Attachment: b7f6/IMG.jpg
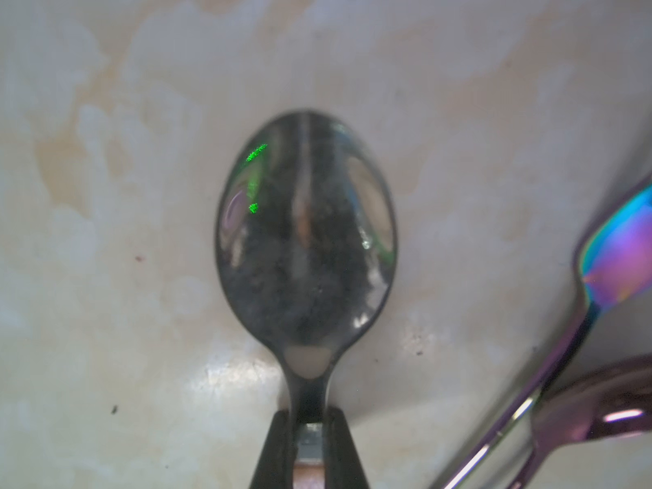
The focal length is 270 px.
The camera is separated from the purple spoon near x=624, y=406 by 7.9 centimeters.
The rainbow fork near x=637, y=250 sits 7.4 centimeters from the camera.
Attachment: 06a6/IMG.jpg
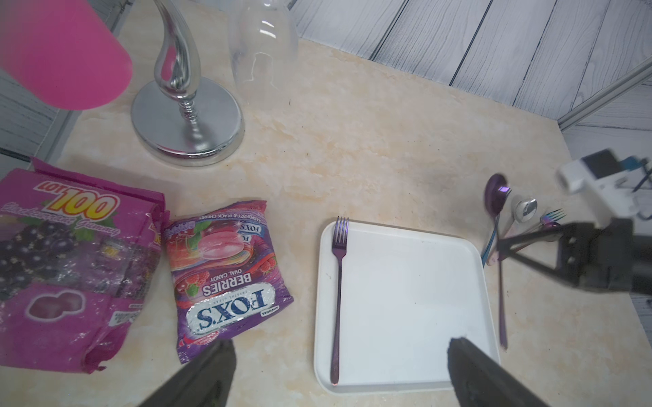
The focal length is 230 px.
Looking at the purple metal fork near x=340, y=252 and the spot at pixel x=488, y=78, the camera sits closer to the purple metal fork near x=340, y=252.
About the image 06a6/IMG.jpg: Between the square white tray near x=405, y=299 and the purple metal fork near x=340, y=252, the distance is 12.3 centimeters.
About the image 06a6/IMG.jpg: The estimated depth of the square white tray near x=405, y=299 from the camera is 35.5 centimeters.
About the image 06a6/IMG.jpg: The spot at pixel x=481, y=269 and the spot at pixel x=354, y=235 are 24.3 centimeters apart.
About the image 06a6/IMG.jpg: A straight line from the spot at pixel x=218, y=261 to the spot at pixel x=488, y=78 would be 77.4 centimeters long.
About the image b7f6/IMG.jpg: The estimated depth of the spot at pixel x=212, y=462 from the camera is 10.1 centimeters.
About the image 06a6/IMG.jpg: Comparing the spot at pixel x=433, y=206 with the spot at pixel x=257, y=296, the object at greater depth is the spot at pixel x=433, y=206.
